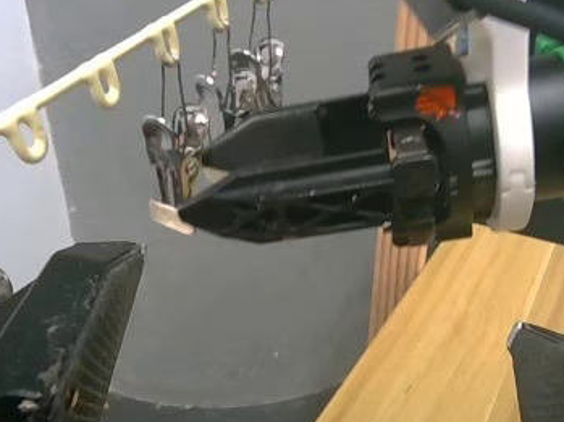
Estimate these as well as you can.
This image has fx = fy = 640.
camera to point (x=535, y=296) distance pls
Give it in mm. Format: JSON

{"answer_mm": 488}

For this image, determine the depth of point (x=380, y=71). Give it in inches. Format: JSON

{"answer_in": 8}

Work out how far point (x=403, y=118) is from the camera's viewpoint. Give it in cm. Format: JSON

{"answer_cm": 19}

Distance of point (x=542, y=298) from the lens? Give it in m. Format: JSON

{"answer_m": 0.50}

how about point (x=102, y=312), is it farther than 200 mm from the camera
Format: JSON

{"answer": false}

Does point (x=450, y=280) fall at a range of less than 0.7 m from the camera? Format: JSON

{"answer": true}

